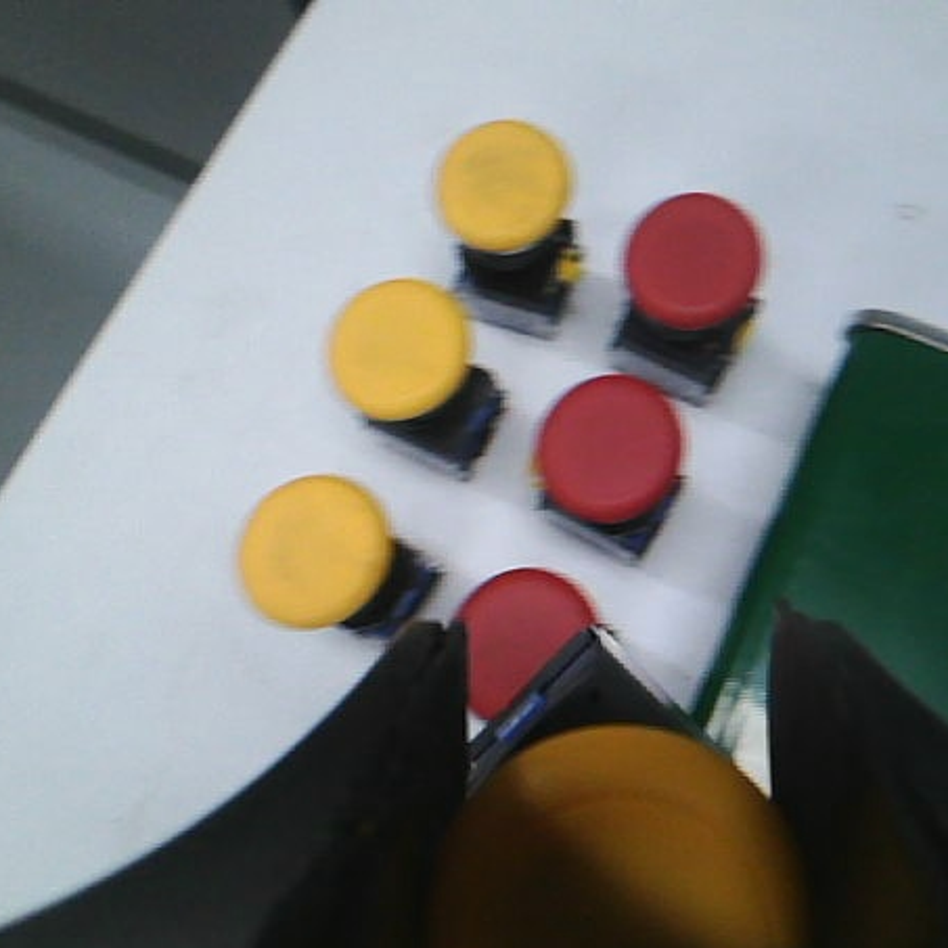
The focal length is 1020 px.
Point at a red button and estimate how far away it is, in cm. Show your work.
Location: (693, 250)
Edges: (672, 325), (715, 196)
Size in pixels = √((715 − 672)² + (325 − 196)²) = 136 px
Physical size ≈ 3.7 cm
Distance from the camera = focal length × physical size / size in pixels = 1020 × 3.7 / 136 = 27.8 cm
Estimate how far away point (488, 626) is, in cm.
24.8
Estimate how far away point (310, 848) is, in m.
0.072
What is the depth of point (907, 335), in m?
0.267
